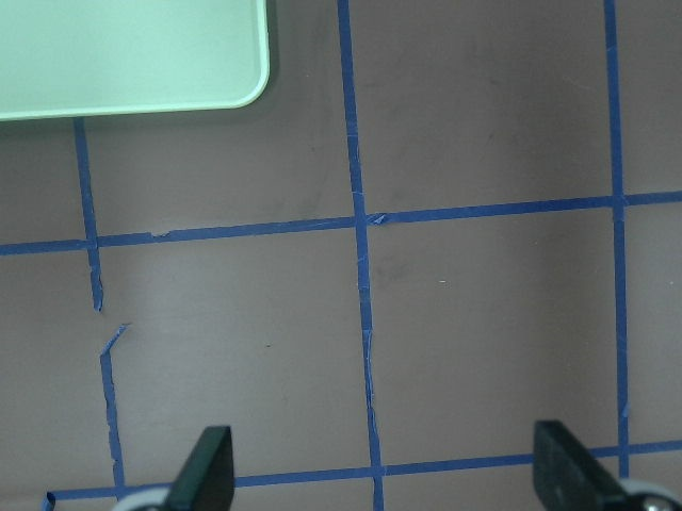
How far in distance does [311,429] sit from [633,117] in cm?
41.1

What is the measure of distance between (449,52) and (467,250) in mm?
178

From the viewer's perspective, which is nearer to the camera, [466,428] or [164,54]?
[164,54]

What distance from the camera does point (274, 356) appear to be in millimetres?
459

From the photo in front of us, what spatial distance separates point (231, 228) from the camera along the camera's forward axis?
44.9 centimetres

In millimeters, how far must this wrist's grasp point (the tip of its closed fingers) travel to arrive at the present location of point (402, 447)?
335

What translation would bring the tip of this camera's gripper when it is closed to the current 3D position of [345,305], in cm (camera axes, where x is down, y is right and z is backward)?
(-1.4, -0.9, -29.6)

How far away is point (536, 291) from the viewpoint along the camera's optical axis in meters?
0.46

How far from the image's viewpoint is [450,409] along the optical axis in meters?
0.47

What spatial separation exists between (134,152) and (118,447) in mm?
274

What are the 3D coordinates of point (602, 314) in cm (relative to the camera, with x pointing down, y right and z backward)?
(5.4, 24.3, -46.1)

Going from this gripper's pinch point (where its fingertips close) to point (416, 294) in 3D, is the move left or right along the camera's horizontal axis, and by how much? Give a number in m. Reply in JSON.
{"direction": "right", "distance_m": 0.056}

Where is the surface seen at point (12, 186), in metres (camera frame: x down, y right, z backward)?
(-0.063, -0.296, -0.441)

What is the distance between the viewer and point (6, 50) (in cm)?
42.9

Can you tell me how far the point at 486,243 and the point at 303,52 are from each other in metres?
0.24

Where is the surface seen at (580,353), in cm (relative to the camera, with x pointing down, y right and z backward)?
(9.1, 22.3, -46.4)

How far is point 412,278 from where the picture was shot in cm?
45.6

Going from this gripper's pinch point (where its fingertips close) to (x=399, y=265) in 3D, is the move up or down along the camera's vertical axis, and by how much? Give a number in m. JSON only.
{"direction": "up", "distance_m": 0.050}

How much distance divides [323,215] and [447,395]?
20.5 centimetres

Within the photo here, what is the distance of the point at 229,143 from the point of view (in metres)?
0.44

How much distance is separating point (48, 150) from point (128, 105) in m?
0.08

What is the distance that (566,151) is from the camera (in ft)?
1.47

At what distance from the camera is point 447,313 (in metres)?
0.46

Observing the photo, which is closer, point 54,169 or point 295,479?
point 54,169
